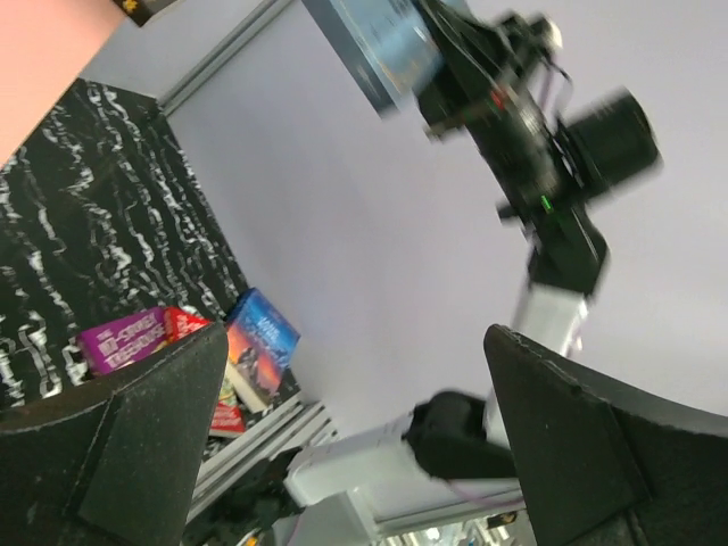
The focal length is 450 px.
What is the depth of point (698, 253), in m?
0.667
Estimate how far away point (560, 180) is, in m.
0.380
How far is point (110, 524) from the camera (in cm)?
7.9
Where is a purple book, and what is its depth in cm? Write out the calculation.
Location: (117, 344)
Edges: (85, 355), (164, 329)
Apparent size = √((164 − 85)² + (355 − 329)²) = 83 px
Actual size ≈ 11.7 cm
Depth = focal length × actual size ÷ apparent size = 450 × 11.7 ÷ 83 = 63.4 cm
